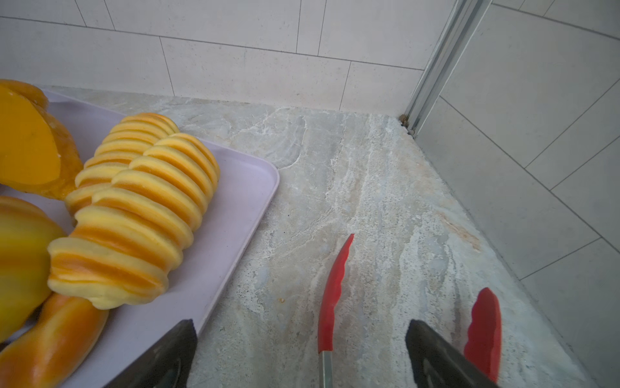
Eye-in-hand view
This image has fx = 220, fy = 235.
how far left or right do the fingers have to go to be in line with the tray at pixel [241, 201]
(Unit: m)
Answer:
Left by 0.059m
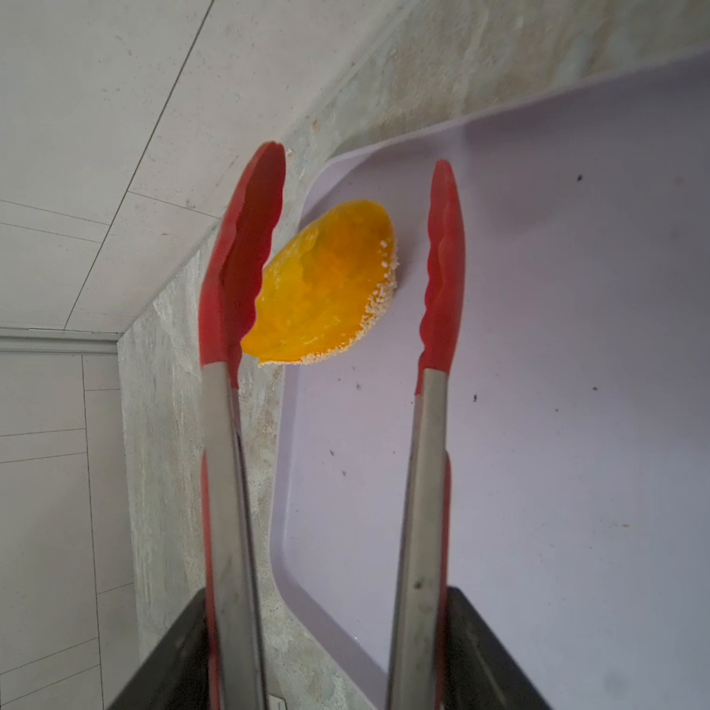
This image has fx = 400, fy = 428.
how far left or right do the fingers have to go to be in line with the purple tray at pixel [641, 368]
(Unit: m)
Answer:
Right by 0.104m
